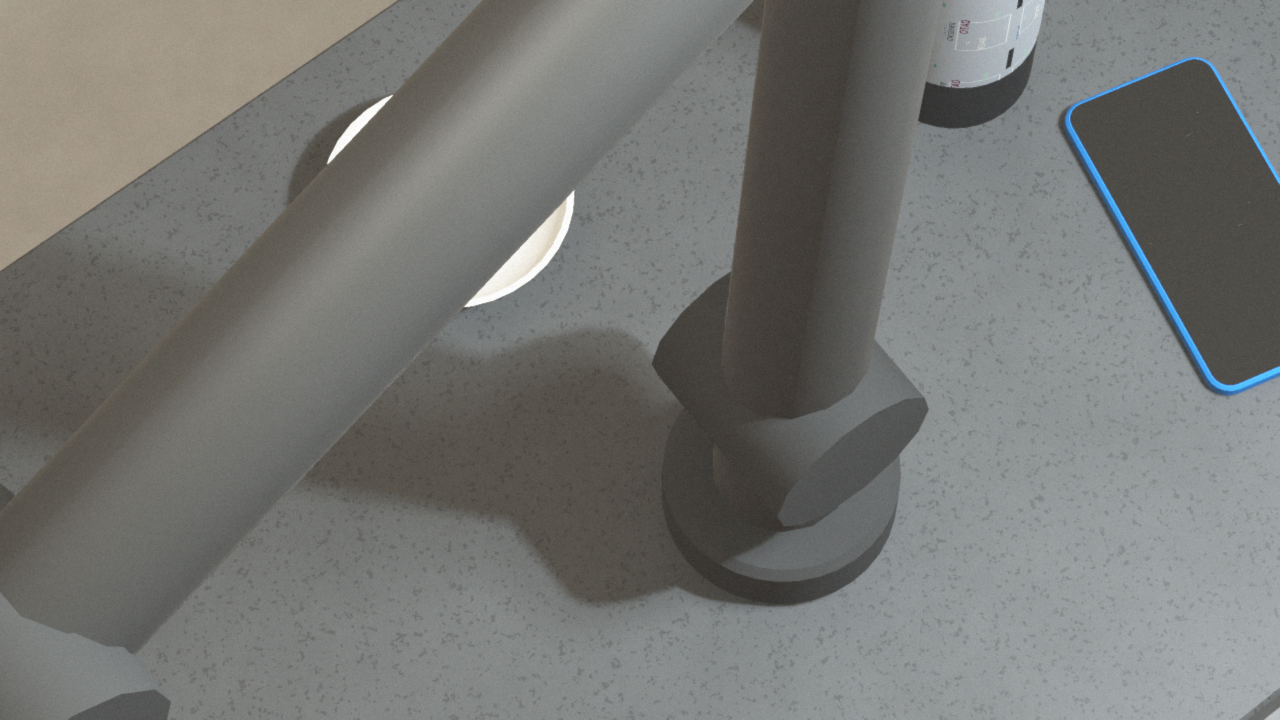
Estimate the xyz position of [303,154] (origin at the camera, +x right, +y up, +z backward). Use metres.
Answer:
(-0.156, 0.095, -1.902)

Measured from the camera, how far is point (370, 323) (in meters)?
1.25

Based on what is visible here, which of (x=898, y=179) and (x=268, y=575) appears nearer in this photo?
(x=898, y=179)

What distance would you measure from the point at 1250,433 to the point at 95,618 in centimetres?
73.9

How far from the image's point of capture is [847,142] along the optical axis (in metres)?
1.47

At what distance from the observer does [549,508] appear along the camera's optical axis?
1830 millimetres

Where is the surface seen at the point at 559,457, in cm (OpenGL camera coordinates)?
(-3.6, -4.4, -184.0)

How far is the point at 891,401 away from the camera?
5.517ft

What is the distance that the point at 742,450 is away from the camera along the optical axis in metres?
1.70

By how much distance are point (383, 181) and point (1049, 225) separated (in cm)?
69.2

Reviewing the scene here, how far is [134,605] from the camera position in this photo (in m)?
1.26

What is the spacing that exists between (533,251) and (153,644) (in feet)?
0.82

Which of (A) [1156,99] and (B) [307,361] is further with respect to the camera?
(A) [1156,99]

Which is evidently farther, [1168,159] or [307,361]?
[1168,159]

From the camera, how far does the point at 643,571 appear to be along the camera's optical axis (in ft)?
5.96

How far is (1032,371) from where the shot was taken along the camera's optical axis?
6.099 feet

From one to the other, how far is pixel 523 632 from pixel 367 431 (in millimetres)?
120
